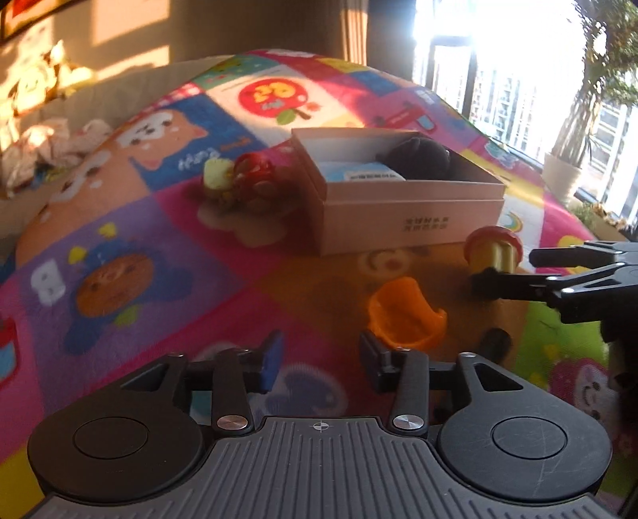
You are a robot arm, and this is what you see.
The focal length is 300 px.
1. How far is the potted plant located at (566, 171) from me, looking through this camera? Report lengths in metres.
approximately 1.272 m
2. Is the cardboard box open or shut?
The box is open.
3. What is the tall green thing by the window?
A potted plant
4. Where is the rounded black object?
It is in the pale pink box.
